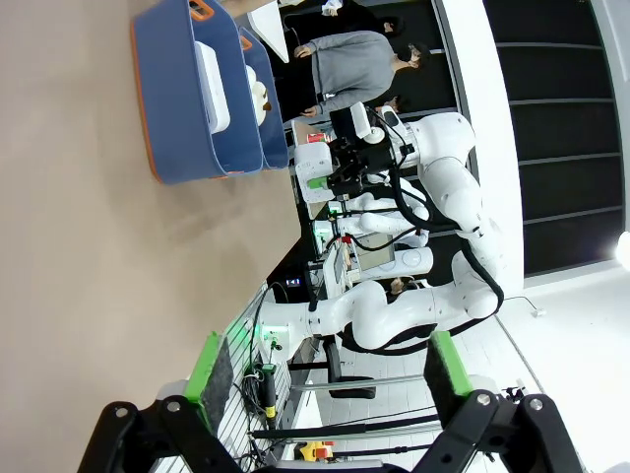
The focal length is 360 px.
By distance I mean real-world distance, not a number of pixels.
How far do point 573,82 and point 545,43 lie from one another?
57.9cm

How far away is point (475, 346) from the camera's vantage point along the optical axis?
3.30 m

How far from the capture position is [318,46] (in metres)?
2.13

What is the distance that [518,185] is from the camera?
3.76m

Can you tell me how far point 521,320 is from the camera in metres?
3.45

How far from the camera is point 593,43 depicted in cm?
300.7

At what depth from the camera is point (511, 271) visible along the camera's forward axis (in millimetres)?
3971

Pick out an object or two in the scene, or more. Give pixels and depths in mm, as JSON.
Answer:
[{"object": "baskets", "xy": [172, 99], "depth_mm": 387}]

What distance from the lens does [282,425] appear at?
1.04 m

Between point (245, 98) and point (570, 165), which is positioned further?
point (570, 165)

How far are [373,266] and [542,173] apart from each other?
2.48 metres

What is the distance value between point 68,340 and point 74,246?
0.282ft

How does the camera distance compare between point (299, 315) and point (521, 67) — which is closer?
point (299, 315)

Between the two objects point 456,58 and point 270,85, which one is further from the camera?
point 456,58

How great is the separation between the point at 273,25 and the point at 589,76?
419.9 cm

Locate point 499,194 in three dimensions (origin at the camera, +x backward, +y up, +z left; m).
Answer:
(-3.829, 0.560, -2.195)

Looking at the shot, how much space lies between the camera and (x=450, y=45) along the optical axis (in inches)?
143.05

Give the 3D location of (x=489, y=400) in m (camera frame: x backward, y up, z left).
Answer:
(-0.091, -0.047, -0.052)
